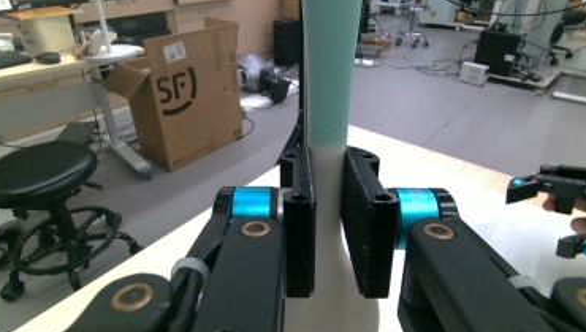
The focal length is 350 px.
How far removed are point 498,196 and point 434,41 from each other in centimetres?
441.4

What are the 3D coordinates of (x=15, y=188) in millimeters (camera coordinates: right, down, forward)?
(-761, 63, 934)

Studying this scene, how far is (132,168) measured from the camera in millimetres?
1850

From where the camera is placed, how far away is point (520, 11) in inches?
120.89

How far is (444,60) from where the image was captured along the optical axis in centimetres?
365.1

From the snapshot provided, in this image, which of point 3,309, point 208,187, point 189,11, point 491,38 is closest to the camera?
point 3,309

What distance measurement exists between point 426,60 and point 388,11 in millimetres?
1892

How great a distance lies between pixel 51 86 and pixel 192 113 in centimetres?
67.3

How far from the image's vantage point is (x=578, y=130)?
227.6cm

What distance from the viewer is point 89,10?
6.644 feet

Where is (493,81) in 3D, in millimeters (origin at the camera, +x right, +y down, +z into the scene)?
(1814, -768, 3082)

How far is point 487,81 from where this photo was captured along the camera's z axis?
3.088 meters

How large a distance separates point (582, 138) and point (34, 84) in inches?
123.94

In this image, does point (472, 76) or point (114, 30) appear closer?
point (114, 30)

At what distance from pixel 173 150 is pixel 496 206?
5.099ft

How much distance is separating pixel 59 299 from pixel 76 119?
1.526m

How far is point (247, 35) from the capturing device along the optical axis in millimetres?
3197

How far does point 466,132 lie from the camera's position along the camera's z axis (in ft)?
7.422

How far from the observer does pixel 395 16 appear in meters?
5.065

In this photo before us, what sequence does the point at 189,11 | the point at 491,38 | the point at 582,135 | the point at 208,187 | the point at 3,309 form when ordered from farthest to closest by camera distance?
1. the point at 491,38
2. the point at 189,11
3. the point at 582,135
4. the point at 208,187
5. the point at 3,309

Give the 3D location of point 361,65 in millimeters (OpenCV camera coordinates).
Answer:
(711, -1040, 3532)

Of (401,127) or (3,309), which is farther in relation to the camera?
(401,127)

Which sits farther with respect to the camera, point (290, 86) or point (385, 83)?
point (385, 83)
